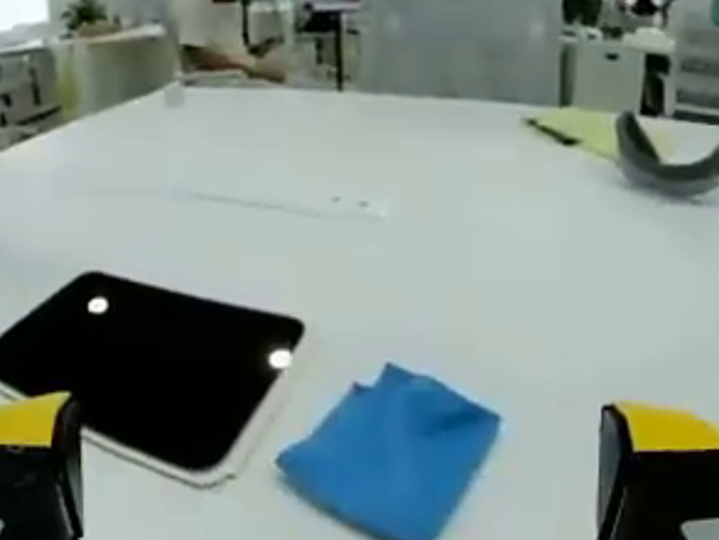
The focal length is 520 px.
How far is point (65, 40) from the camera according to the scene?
3188 millimetres

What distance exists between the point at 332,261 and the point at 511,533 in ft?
0.90

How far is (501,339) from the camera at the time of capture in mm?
341

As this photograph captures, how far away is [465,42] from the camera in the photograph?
1.06 metres

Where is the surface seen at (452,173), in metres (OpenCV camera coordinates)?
(0.115, -0.116, 0.615)

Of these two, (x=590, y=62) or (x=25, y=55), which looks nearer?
(x=590, y=62)

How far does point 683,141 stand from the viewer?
0.76 m

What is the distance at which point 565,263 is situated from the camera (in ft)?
1.39

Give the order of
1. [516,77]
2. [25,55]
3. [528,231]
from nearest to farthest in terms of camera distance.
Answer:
[528,231]
[516,77]
[25,55]

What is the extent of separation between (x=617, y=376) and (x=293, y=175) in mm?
437

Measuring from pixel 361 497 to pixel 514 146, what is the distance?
1.996 feet

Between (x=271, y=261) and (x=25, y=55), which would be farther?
(x=25, y=55)

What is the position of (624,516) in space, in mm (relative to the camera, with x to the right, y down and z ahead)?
(45, 44, 73)

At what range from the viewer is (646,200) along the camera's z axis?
21.26 inches

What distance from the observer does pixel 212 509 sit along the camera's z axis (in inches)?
8.80

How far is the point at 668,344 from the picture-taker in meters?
0.32

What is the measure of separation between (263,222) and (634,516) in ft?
1.51

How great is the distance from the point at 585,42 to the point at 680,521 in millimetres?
2945

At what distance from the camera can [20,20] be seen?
4.10 metres

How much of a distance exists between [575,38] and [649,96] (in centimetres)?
68.0

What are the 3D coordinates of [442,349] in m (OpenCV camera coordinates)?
(0.055, 0.053, 0.334)

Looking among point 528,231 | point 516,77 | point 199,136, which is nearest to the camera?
point 528,231

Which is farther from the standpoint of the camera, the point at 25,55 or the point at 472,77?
the point at 25,55
